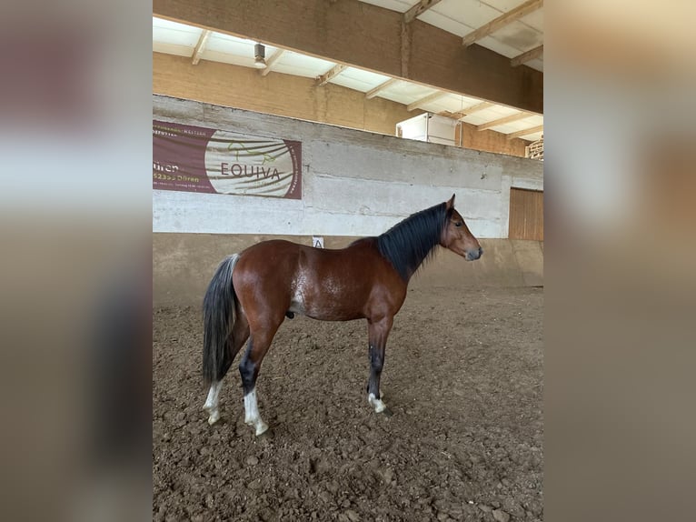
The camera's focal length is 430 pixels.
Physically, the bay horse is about 2.46 m in length.
